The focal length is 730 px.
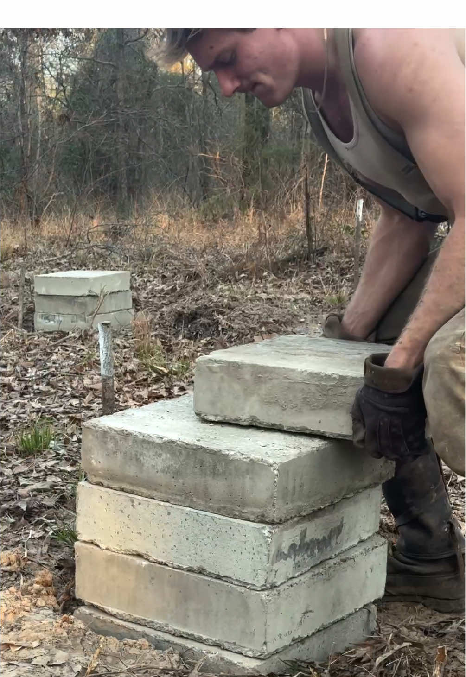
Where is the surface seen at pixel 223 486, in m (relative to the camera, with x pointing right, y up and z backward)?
(-0.03, -0.43, -2.14)

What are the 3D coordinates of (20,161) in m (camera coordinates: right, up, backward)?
(-2.87, 2.39, -9.89)

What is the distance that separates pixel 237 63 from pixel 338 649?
186 centimetres

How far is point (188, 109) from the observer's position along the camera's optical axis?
36.9 feet

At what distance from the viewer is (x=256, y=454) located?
2086 millimetres

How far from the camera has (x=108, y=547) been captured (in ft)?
7.76

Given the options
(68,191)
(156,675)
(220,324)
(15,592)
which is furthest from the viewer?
(68,191)

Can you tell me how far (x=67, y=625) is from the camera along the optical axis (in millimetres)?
2383

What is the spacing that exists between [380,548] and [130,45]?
6702mm

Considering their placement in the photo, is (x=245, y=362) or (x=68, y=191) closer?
(x=245, y=362)

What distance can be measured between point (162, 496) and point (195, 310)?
16.0 ft

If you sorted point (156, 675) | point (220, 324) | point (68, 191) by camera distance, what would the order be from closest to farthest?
1. point (156, 675)
2. point (220, 324)
3. point (68, 191)

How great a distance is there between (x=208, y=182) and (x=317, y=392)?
1118 centimetres

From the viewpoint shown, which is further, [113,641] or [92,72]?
[92,72]

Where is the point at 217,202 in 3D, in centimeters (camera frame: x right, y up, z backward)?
(-25, 214, -1155)

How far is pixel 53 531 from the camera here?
3018 millimetres

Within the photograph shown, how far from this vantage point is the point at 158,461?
7.34 ft

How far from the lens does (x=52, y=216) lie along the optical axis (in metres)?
10.8

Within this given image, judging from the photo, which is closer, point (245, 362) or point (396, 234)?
point (245, 362)

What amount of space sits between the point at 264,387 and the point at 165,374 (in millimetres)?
3296

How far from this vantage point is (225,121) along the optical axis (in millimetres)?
11773

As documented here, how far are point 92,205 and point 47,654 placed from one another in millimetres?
10066

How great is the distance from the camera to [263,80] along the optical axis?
2039mm
